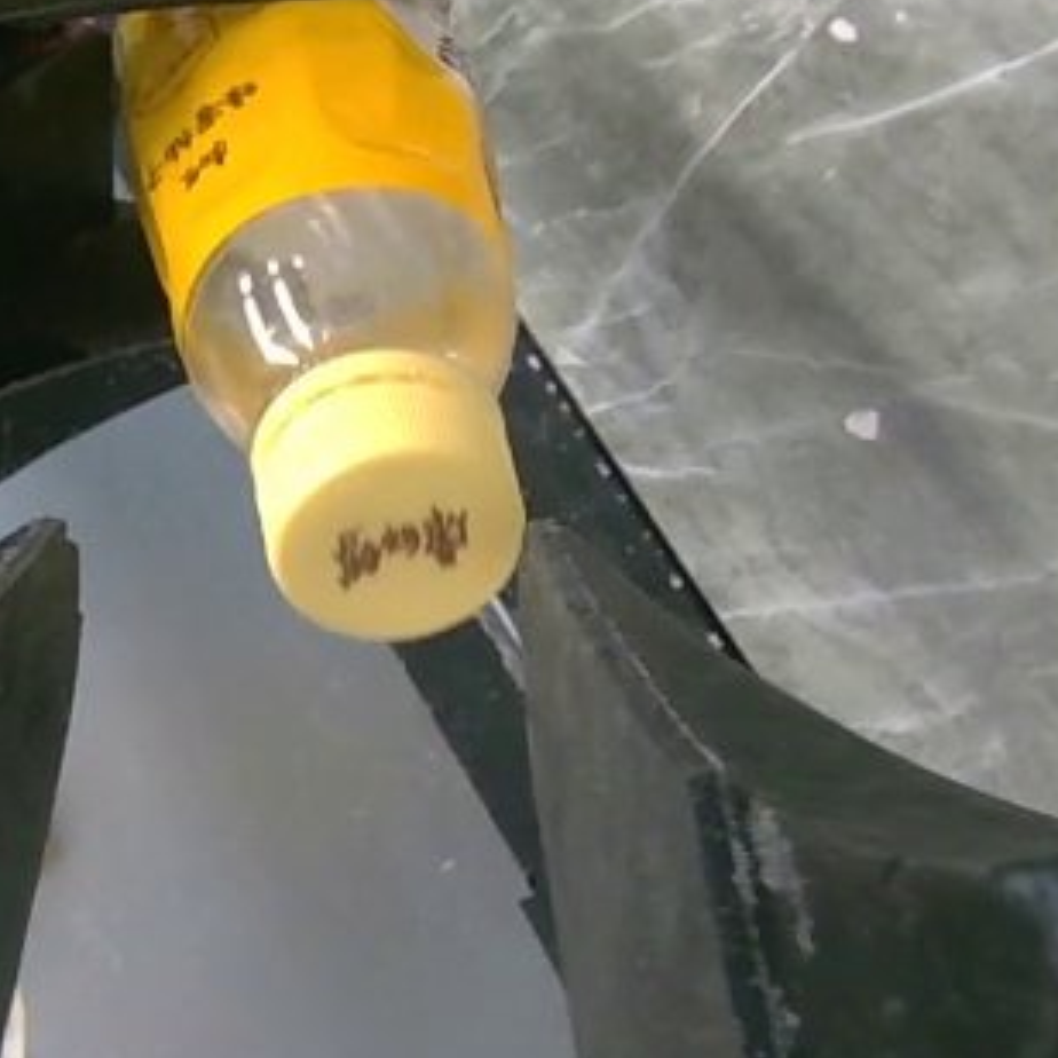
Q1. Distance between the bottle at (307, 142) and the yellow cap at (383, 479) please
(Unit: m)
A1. 0.060 m.

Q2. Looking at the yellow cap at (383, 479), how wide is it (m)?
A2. 0.028 m.

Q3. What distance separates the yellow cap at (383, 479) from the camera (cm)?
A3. 14.7 cm.

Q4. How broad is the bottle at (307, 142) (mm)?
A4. 47 mm.

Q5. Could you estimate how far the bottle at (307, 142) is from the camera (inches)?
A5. 7.4 in.

